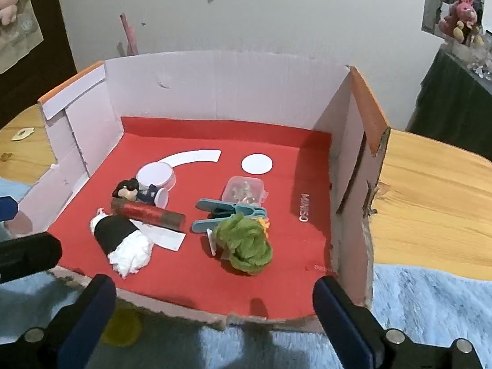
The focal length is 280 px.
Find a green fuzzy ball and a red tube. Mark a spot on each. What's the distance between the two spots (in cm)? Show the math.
Green fuzzy ball: pixel (240, 235), depth ≈ 17.6 cm
Red tube: pixel (139, 211), depth ≈ 23.3 cm
Gap across the image ≈ 8.3 cm
Depth gap = 23.3 - 17.6 = 5.7 cm
Total distance = √(gap across the image² + depth gap²) = √(8.3² + 5.7²) = 10.1 cm
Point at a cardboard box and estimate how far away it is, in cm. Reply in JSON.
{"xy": [290, 107], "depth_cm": 26.6}
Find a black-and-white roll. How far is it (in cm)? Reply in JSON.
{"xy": [126, 248], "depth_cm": 19.3}
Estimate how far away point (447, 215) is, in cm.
22.3
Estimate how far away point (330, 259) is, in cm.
19.5
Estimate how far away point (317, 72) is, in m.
0.231
